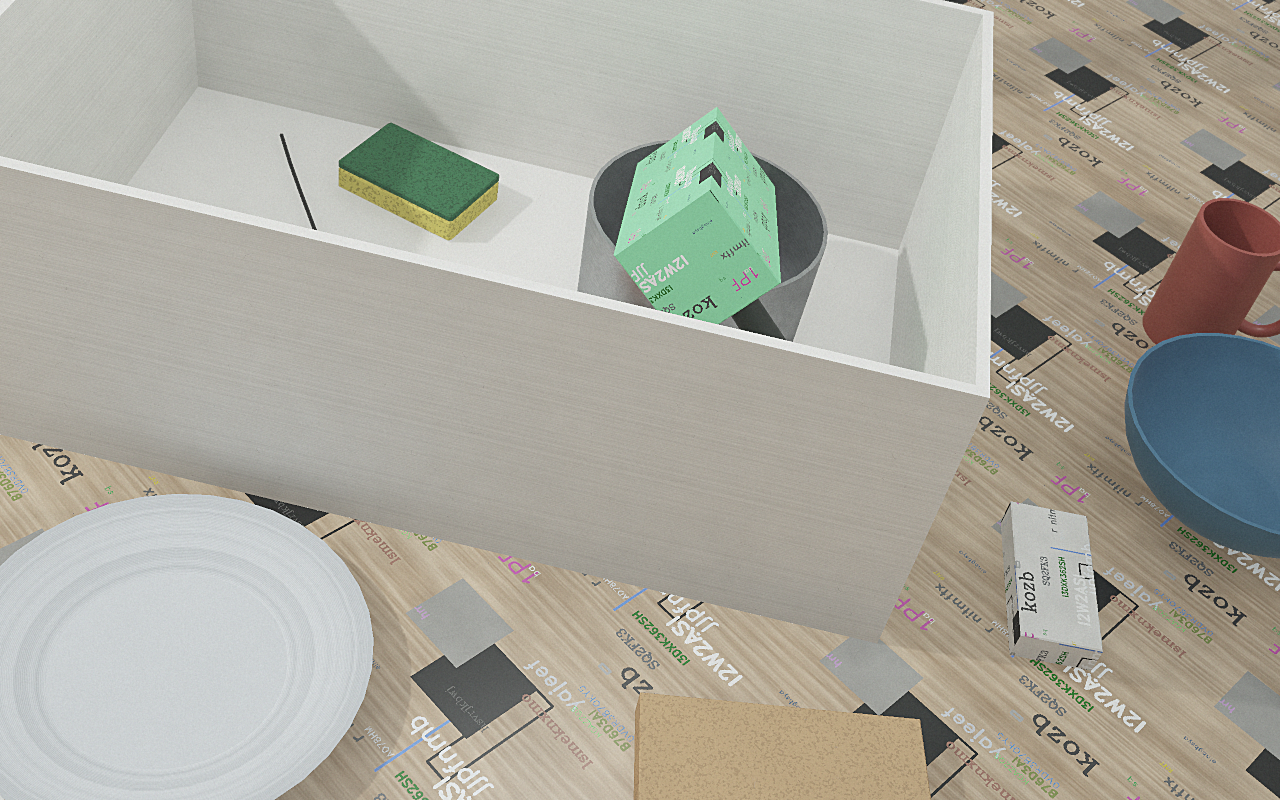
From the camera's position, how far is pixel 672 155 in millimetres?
1000

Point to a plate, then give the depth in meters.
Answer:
[176, 654], 0.830 meters

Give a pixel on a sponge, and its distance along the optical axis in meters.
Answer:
(418, 180), 1.119 meters

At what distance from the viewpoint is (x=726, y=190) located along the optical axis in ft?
2.909

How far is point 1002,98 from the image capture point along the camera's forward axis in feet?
4.532

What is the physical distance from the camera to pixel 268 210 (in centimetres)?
110.8

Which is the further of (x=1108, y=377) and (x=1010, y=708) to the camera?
(x=1108, y=377)

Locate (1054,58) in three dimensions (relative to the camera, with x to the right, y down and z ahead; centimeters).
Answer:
(40.7, -33.6, 144.8)

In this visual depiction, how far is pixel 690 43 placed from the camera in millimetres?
1094

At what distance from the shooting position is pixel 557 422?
2.719 feet

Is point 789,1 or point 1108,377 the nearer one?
point 789,1

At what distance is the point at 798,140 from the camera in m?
1.136

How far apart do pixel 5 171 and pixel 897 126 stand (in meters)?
0.633

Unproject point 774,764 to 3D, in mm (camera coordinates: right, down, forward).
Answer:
(75, 203, 820)

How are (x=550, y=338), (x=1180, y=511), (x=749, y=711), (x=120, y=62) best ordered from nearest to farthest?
(x=550, y=338) → (x=749, y=711) → (x=1180, y=511) → (x=120, y=62)

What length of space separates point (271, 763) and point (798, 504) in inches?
12.64

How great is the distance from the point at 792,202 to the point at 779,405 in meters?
0.332

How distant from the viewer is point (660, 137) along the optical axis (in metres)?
1.156

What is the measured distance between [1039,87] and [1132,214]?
191 mm
